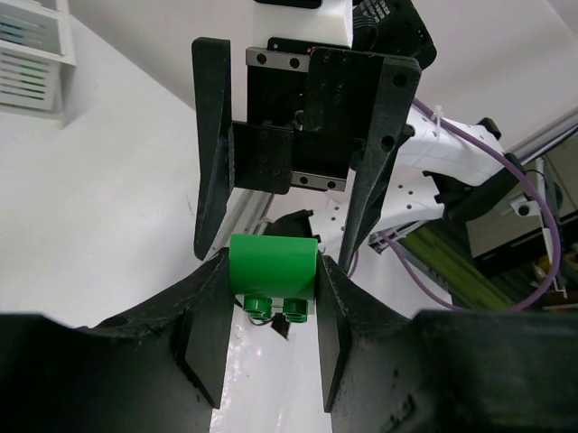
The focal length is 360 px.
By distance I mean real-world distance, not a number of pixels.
<question>What distance is there between pixel [202, 342] and pixel [13, 124]? Tell me briefly.</question>
<answer>Just about 0.596 meters.</answer>
<question>From where the camera stands, is pixel [202, 342] or pixel [425, 247] closer? Tell me briefly.</question>
<answer>Pixel [202, 342].</answer>
<question>Estimate how far from the lens pixel [13, 124] is. Answer in a sentence.</question>
<answer>It's roughly 0.516 meters from the lens.</answer>
<question>What's the camera depth reading for pixel [128, 188]? Tell me briefly.</question>
<answer>About 0.576 meters.</answer>
<question>which is deeper pixel [219, 69] or pixel [95, 173]
Tell me briefly.</question>
<answer>pixel [95, 173]</answer>
<question>Find the distance between pixel [275, 359] and the camera. Tell me briefly.</question>
<answer>Approximately 0.571 meters.</answer>
<question>Can you measure pixel [128, 188] to pixel [425, 247]? Tell me briefly.</question>
<answer>2.467 meters</answer>
